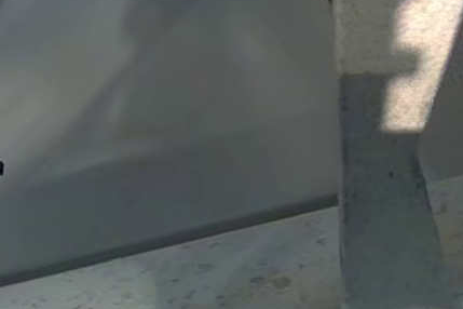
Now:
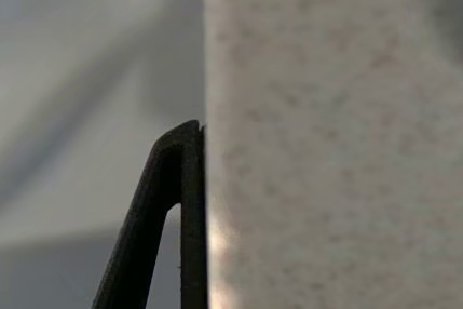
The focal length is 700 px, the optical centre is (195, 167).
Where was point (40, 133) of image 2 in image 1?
[49, 114]
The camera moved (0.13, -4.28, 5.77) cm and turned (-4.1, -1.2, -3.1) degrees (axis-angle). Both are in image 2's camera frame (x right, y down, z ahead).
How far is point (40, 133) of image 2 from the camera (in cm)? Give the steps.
Match in image 1: (49, 114)
Lens distortion: small
Corrected for the turn = (49, 114) rotated by (4.1, 1.2, 3.1) degrees = (68, 56)
Parallax in y = 56 - 133 = -77 px
Pixels from centre = 56 - 167 = -111 px
Depth = (focal length * move down - pixels from centre * move ahead) / parallax = (700 * (-4.28) - (-111) * 5.77) / (-77) = (-2996 - (-640.47)) / (-77) = -2355.53 / (-77) = 30.6 cm
